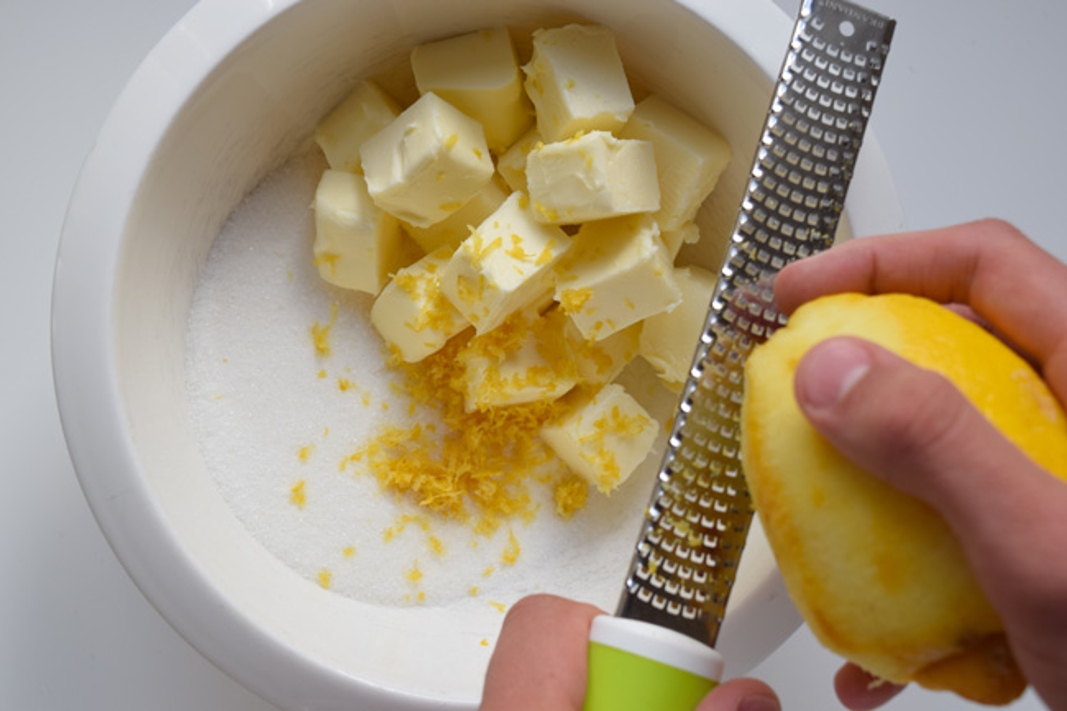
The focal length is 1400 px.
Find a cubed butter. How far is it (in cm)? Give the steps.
Position in the image: (503, 265)
Edge pixels: (462, 312), (540, 222)
Span in pixels = sqrt((540 - 462)^2 + (312 - 222)^2) = 119 px
Actual span: about 2.5 cm
Distance from the camera = focal length * actual span / span in pixels = 1400 * 2.5 / 119 = 29.4 cm
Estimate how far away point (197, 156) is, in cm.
28.4
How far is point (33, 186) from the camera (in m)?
0.330
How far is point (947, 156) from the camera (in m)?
0.349
